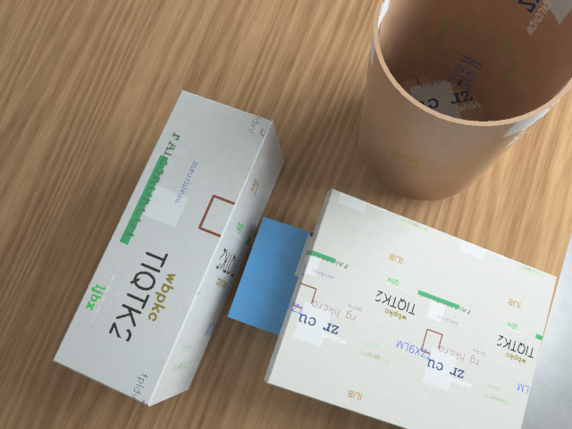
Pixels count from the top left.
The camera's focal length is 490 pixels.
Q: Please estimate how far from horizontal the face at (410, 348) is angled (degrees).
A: 17
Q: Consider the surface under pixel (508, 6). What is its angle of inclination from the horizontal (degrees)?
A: 90
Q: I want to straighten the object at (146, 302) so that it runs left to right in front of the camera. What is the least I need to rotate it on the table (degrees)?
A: 68
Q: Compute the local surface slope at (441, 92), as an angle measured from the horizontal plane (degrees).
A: 0
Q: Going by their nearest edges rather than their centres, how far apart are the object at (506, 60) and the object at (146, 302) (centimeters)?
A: 5
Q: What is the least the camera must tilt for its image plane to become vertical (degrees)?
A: 76
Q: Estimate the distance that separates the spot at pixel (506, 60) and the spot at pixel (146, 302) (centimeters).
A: 21
